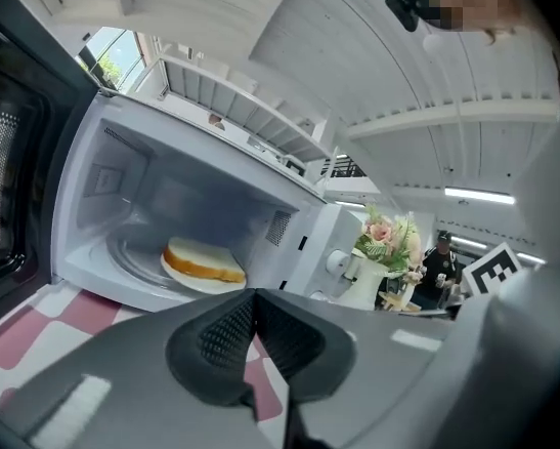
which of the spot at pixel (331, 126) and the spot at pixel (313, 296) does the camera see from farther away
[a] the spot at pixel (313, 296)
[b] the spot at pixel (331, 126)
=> [b] the spot at pixel (331, 126)
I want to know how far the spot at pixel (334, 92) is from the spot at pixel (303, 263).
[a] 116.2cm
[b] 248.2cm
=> [b] 248.2cm
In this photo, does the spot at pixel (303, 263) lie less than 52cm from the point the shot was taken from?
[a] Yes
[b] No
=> [a] Yes
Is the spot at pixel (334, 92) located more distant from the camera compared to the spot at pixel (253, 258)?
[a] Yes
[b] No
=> [a] Yes
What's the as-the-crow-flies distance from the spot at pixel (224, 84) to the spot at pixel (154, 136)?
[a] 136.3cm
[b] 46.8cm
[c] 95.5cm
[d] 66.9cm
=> [a] 136.3cm
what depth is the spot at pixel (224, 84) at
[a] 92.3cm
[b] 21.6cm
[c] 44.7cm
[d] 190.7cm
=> [a] 92.3cm
